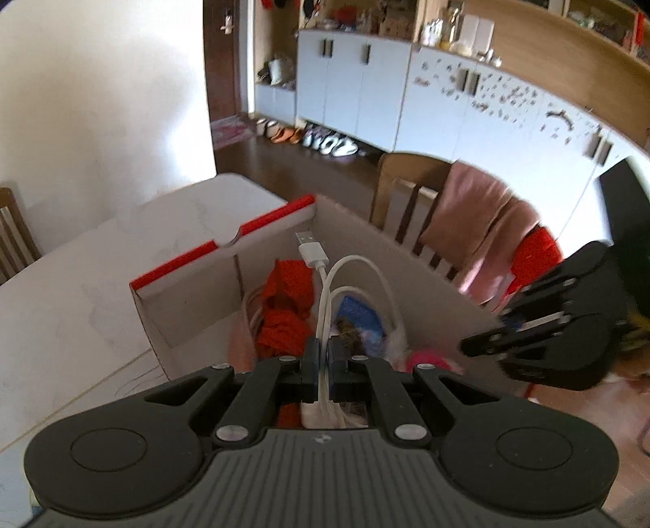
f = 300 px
Estimate depth: the spot at pixel x=443, y=359. Tell me briefly.
22.1 cm from the camera.

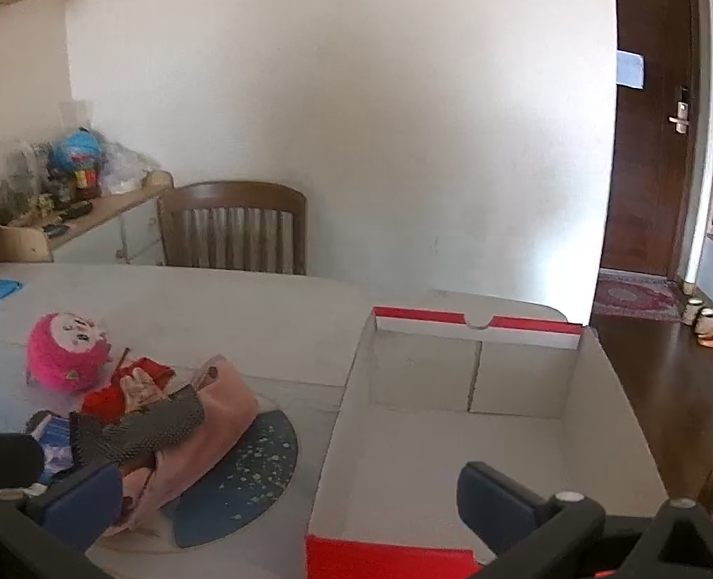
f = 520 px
Estimate depth: the spot at pixel x=244, y=257. Tell me briefly.
150.2 cm from the camera.

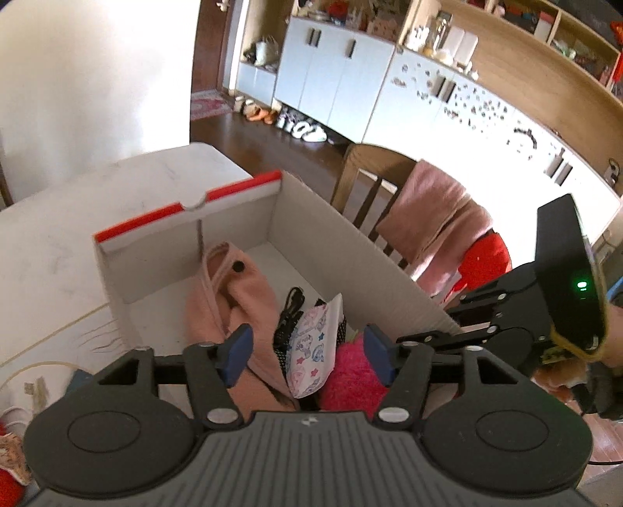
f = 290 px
Estimate depth: the spot at pixel x=386, y=304. Tell me briefly.
26.9 cm from the camera.

